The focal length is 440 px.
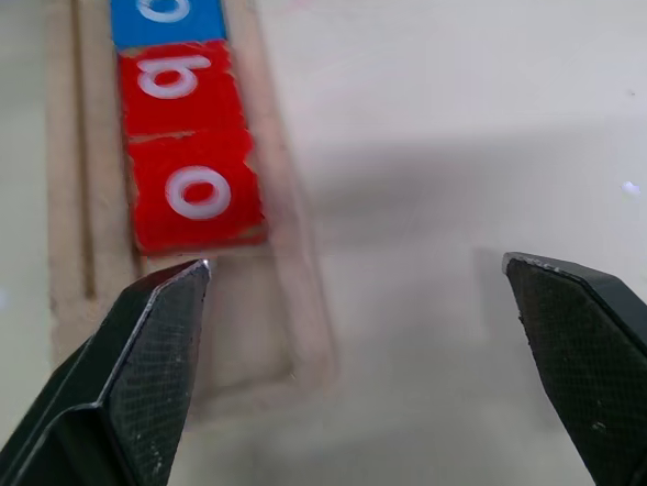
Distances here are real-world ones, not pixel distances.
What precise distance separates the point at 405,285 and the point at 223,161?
58 mm

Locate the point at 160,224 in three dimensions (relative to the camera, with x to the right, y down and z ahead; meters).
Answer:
(-0.039, -0.004, 0.102)

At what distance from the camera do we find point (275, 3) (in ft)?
0.49

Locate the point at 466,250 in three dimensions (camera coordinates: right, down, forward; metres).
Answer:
(0.040, 0.002, 0.123)

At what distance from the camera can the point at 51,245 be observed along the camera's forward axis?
0.338ft

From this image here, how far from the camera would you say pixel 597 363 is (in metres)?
0.07

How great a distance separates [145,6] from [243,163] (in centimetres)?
6.2

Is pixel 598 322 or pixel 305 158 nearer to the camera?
pixel 598 322

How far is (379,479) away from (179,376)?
2.10 inches

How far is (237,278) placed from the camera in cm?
10.8

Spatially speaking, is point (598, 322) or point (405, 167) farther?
point (405, 167)

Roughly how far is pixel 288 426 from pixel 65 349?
0.05 meters

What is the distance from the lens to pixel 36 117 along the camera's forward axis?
117mm

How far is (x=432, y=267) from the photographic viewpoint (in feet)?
0.39

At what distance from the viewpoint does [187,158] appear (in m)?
0.11

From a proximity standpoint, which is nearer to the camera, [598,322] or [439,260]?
[598,322]

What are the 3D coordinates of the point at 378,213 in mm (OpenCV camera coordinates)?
(16, -8, 124)

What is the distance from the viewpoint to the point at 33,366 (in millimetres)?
96

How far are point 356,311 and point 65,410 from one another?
0.07 meters

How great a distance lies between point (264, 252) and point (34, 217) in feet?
0.19

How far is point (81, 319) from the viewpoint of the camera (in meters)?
0.10
